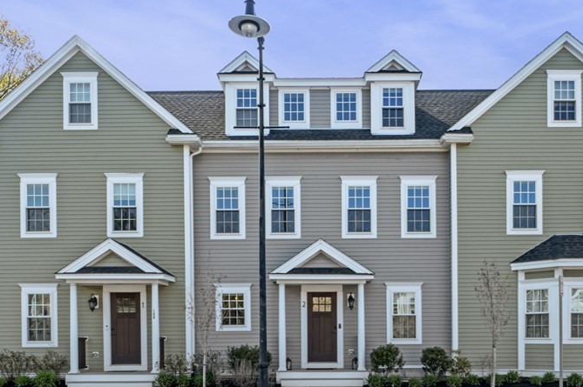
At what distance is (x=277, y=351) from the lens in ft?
67.8

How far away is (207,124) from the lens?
74.5 feet

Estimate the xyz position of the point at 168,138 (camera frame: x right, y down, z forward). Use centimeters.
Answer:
(-389, -174, 2051)

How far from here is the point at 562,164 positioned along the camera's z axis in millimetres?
20726

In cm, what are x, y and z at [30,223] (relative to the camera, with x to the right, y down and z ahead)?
(-844, 99, 2097)

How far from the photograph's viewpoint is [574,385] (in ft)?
59.6

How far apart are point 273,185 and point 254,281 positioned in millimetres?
3214

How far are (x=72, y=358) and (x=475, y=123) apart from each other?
14.6 m

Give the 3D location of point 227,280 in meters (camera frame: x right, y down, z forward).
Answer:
(-2.07, 2.84, 20.99)

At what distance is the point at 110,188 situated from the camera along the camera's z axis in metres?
20.9

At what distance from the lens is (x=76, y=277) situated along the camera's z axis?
19542 millimetres

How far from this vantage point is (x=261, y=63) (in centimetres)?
1683

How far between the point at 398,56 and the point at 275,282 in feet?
28.7

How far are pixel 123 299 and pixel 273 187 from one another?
604cm

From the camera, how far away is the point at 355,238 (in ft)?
69.4

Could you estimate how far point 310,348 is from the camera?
20.7 m

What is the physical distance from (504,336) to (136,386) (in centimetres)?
1144

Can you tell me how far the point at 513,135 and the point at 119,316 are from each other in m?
14.0
